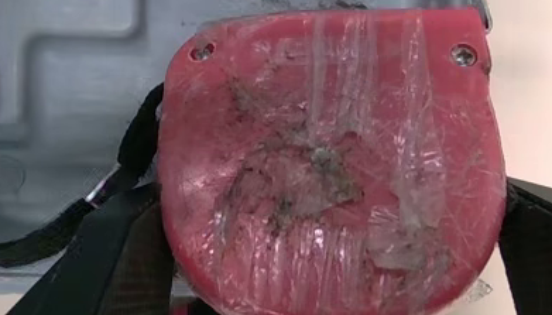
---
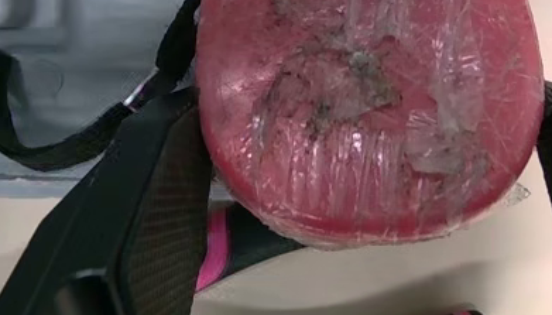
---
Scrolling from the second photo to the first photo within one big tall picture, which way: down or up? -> up
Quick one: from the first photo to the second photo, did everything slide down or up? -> up
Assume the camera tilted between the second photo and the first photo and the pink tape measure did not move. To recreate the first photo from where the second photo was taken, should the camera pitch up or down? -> up
